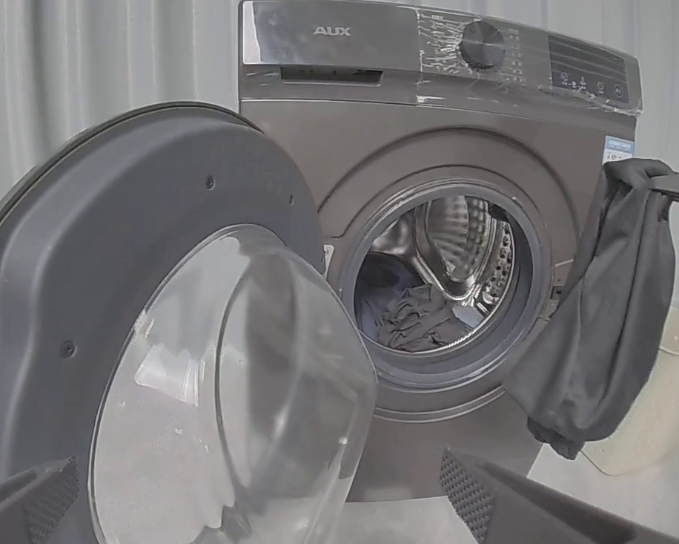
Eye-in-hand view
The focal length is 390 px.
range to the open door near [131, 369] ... 17 centimeters
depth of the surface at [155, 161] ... 17 centimeters
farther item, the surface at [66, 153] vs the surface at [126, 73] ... The surface at [126, 73]
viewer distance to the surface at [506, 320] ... 64 centimeters
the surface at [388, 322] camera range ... 76 centimeters
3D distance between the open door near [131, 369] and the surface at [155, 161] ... 11 centimeters
